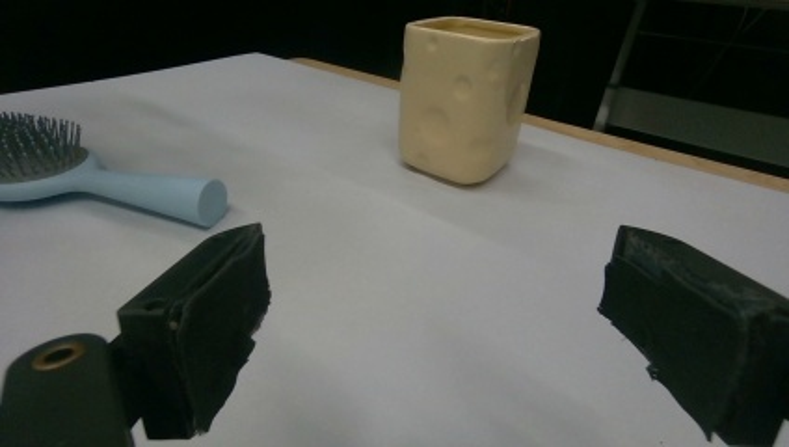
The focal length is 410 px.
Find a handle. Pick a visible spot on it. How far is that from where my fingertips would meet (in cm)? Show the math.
Where the fingertips would meet: at (425, 246), depth ≈ 11.2 cm
Handle: at (190, 200), depth ≈ 24.5 cm
Forward = object depth - fingertip depth = 24.5 - 11.2 = 13.3 cm
Right of the fingertips ≈ -13.2 cm
Down from the fingertips ≈ -2.0 cm
Straight-line distance = √(forward² + right² + down²) = √(13.3² + (-13.2)² + (-2.0)²) = 18.8 cm
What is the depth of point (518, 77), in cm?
29.0
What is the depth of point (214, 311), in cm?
7.1
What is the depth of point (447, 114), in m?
0.29
